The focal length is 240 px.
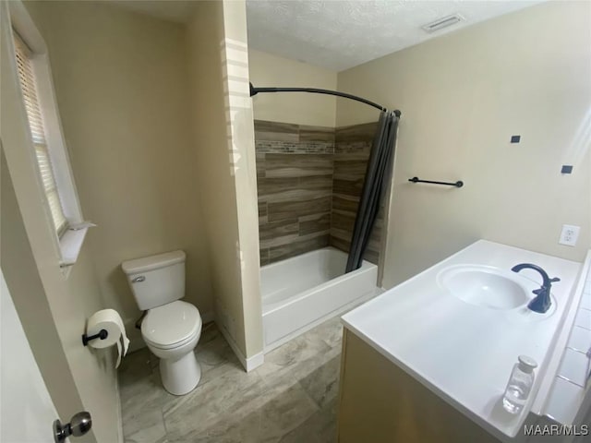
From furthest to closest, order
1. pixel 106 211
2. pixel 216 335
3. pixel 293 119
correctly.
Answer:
pixel 293 119 → pixel 216 335 → pixel 106 211

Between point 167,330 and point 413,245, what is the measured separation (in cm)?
206

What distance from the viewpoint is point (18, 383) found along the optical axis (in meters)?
0.41

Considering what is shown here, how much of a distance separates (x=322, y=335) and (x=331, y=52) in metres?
2.41

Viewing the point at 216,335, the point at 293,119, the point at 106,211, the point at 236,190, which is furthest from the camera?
the point at 293,119

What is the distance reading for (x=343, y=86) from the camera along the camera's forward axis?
8.33ft

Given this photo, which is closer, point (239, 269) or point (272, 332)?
point (239, 269)

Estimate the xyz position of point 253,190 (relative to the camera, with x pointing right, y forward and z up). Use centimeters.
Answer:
(-24, 141, 18)

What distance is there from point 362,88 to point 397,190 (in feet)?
3.47

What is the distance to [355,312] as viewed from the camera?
969mm

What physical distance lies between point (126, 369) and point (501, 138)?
3.06 metres

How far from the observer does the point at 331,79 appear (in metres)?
2.57

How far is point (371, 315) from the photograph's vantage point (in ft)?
3.12

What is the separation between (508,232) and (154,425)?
254 cm

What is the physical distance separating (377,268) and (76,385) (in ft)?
7.63

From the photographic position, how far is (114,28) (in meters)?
1.47

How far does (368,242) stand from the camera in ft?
8.27

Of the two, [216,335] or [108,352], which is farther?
[216,335]

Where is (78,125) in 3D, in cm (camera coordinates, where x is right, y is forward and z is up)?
(-130, 146, 57)

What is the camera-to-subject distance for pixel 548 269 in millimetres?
1367

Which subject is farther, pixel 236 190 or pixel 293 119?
pixel 293 119

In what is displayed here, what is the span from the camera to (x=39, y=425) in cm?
46

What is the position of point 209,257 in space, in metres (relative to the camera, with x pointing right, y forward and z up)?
(-0.74, 2.08, -0.31)
